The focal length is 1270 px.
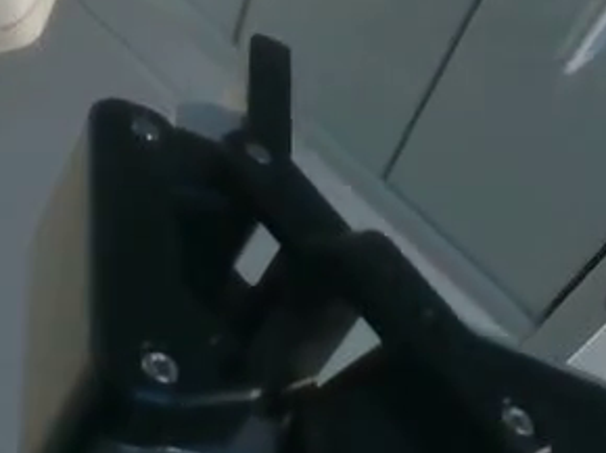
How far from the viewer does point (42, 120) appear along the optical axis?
135.5cm

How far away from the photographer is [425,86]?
42.0 centimetres

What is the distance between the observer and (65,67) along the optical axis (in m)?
1.360

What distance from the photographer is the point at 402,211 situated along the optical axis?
1.522 feet

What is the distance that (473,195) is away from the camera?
43.3 cm

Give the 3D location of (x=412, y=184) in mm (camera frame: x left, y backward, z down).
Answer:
(-39, -452, -15)

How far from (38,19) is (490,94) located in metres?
0.345

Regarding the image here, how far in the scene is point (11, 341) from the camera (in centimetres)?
131.9

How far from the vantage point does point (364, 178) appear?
1.544 ft

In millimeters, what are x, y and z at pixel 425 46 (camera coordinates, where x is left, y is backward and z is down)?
(-39, -410, -56)

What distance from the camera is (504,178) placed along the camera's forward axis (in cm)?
41.7

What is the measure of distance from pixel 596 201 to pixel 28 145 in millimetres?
1035

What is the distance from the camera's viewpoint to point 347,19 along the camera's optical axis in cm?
42.9

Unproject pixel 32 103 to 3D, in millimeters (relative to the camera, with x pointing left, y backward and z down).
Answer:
(286, -1359, -129)
